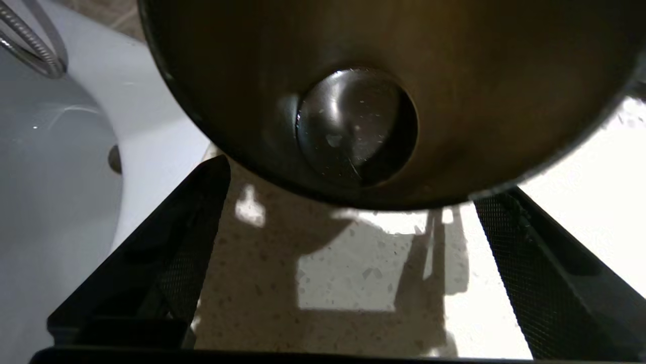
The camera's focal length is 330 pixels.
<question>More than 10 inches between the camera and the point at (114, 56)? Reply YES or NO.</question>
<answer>YES.</answer>
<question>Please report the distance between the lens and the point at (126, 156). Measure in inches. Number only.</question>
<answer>16.0</answer>
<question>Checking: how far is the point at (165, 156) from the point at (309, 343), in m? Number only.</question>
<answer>0.331</answer>
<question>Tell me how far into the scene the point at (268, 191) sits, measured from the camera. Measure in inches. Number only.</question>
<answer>6.3</answer>
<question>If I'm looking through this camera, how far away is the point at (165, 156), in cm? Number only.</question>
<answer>40.2</answer>
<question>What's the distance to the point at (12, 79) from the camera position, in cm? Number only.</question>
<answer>68.0</answer>
